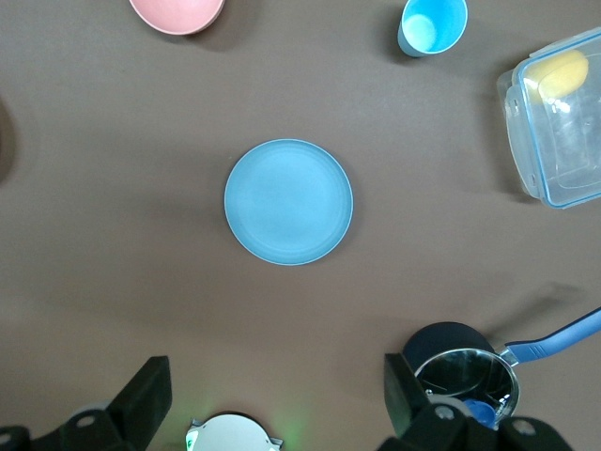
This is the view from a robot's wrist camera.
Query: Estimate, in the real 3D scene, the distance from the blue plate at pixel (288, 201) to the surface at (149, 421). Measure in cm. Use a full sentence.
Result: The blue plate at pixel (288, 201) and the surface at (149, 421) sit about 47.1 cm from each other.
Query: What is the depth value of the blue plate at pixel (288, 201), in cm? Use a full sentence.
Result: The blue plate at pixel (288, 201) sits 58.5 cm from the camera.
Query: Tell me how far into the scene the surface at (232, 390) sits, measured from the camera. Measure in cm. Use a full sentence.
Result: In camera coordinates, the surface at (232, 390) has a depth of 69.0 cm.
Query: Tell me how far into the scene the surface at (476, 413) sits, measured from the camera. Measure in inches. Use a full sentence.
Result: Measured from the camera, the surface at (476, 413) is 21.1 in away.
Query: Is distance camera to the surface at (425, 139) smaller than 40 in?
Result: Yep
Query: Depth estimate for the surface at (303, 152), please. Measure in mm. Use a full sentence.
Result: The distance from the camera to the surface at (303, 152) is 563 mm.
